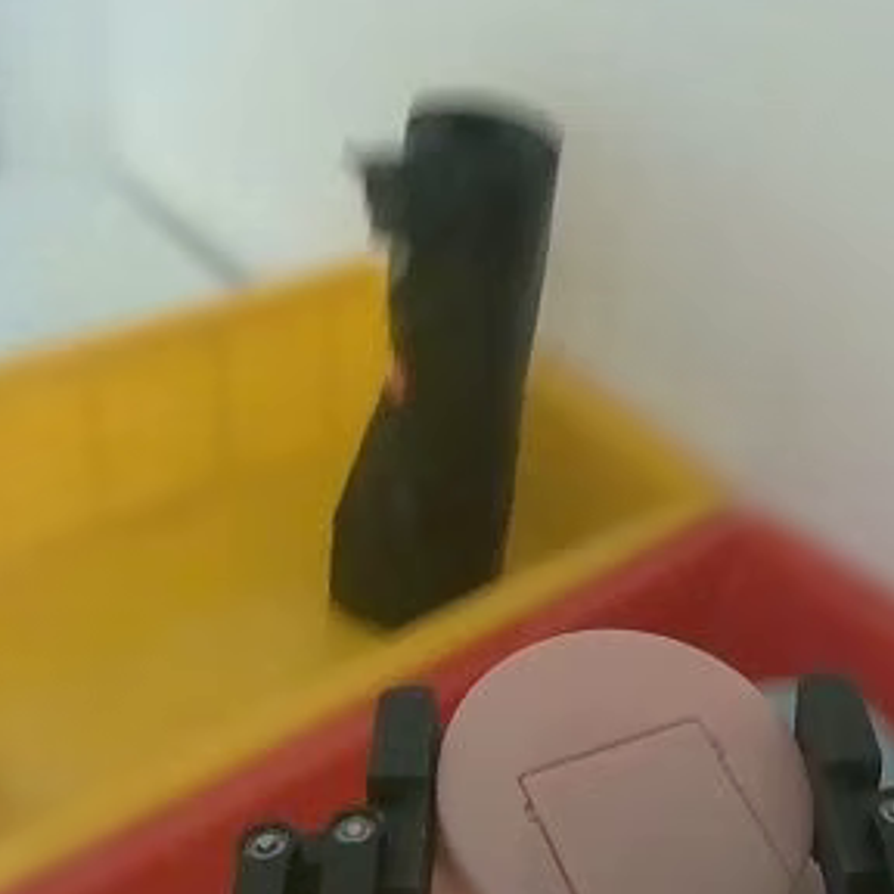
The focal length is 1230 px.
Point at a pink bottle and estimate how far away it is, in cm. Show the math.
Position in the image: (606, 821)
Opposite edges: (439, 821), (810, 796)
Span in the image = sqrt((810 - 439)^2 + (821 - 796)^2) = 372 px
Real span ≈ 4.9 cm
Distance from the camera = focal length * real span / span in the image = 1230 * 4.9 / 372 = 16.2 cm
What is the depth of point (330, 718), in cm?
27.1
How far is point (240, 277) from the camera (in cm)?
56.4
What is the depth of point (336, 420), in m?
0.465
